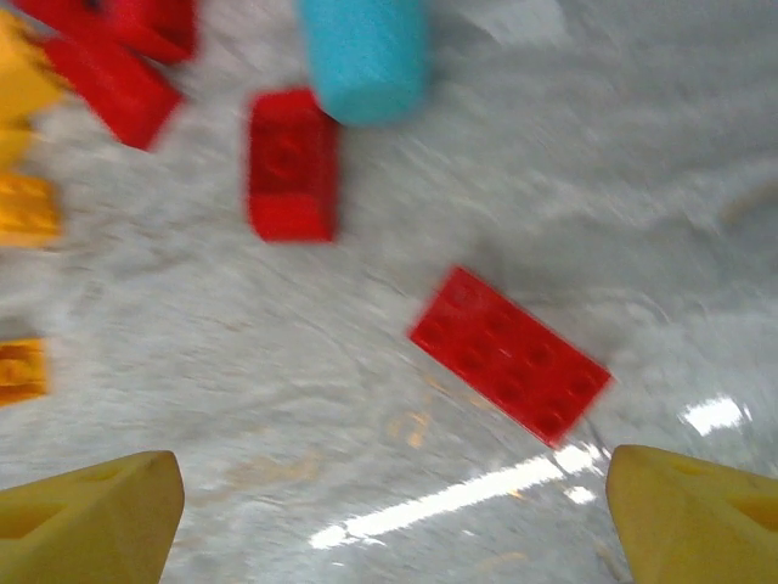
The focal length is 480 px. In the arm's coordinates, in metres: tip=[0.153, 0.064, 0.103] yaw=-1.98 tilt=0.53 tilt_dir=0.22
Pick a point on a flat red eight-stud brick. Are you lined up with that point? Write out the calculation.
Flat red eight-stud brick: pixel (511, 352)
Where the gripper would land: (464, 390)
Offset right in the picture: about 0.016 m
Offset up in the picture: about 0.013 m
Picture right, in the arm's axes = (cos(yaw), sin(yaw)) = (cos(-1.98), sin(-1.98)) = (-0.398, -0.917)
Picture up, in the arm's axes = (-sin(yaw), cos(yaw)) = (0.917, -0.398)
Move = offset right * picture right + offset up * picture up = 0.016 * (-0.398, -0.917) + 0.013 * (0.917, -0.398) = (0.006, -0.020) m
Goal = tip + move = (0.153, 0.064) + (0.006, -0.020) = (0.159, 0.044) m
Length of the move = sqrt(0.006^2 + (-0.020)^2) = 0.021 m
Lined up (within 0.02 m)? 0.021 >= 0.02, so no
